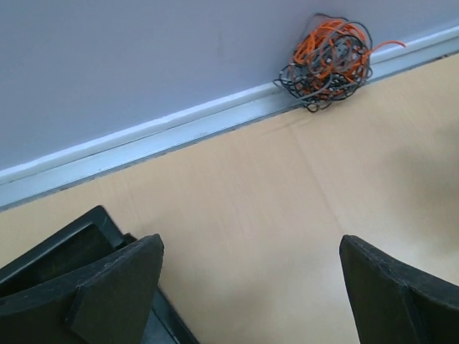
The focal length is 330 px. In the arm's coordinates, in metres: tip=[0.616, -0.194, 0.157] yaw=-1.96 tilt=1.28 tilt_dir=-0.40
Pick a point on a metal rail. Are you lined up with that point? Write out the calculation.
Metal rail: pixel (145, 138)
Spot straight below the gripper: (252, 285)
Error right in the image ≈ -0.104 m
Error up in the image ≈ 0.139 m
Image right, in the arm's axes = (cos(yaw), sin(yaw)) = (cos(-1.96), sin(-1.96)) = (-0.379, -0.925)
Image up, in the arm's axes = (-sin(yaw), cos(yaw)) = (0.925, -0.379)
Move = error right · image right + error up · image up = -0.104 · (-0.379, -0.925) + 0.139 · (0.925, -0.379) = (0.168, 0.044) m
Target = tip + move = (0.616, -0.194) + (0.168, 0.044) = (0.784, -0.150) m
Length of the move = √(0.168² + 0.044²) = 0.174 m
Lined up (within 0.02 m)? 0.174 ≥ 0.02, so no
